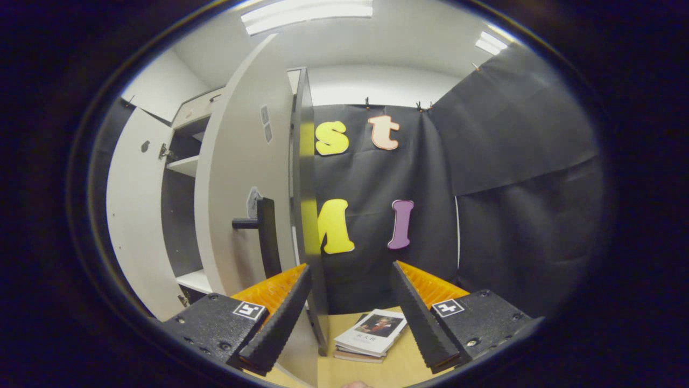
How much distance separates the camera from the point at column 460, row 159 in centimetres? Answer: 73.5 cm
Looking at this photo, what's the depth of the point at column 345, row 260 in centimetres? Answer: 80.8 cm
How far away does the point at column 198, row 225 sit from the point where this was shot in centimetres? Answer: 9.2 cm
Distance of the point at column 371, row 232 from the lens in centimetres? Answer: 81.7 cm
